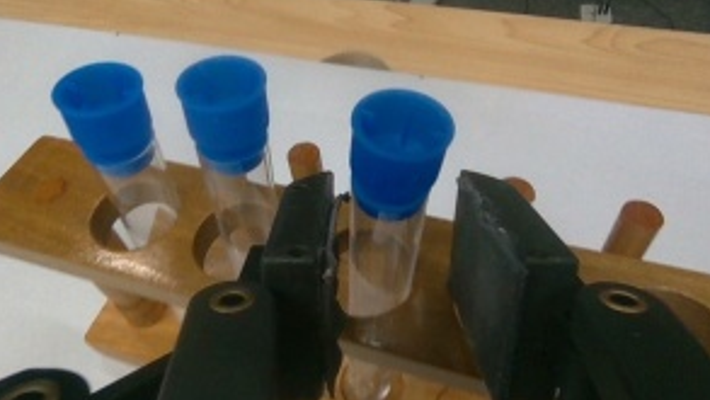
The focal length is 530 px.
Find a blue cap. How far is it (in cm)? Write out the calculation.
Position in the image: (403, 124)
Opposite edges: (397, 219), (405, 91)
Apparent span = √((405 - 397)² + (219 - 91)²) = 128 px
Real span ≈ 1.9 cm
Depth = focal length · real span / apparent span = 530 · 1.9 / 128 = 7.9 cm
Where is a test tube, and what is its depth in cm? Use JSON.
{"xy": [221, 86], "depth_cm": 9.6}
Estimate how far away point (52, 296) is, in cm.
21.9
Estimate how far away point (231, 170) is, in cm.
10.0
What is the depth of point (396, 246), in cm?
8.3
